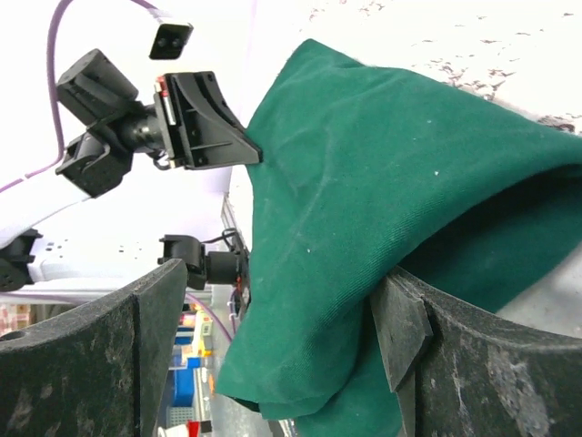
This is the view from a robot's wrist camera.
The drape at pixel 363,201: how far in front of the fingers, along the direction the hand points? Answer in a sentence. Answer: Projected onto the approach axis, the distance from the fingertips to the drape at pixel 363,201 comes to 2.1 centimetres.
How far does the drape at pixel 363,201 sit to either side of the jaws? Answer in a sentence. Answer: For the fingers to line up with the drape at pixel 363,201, the hand should shift 3.7 centimetres to the right.
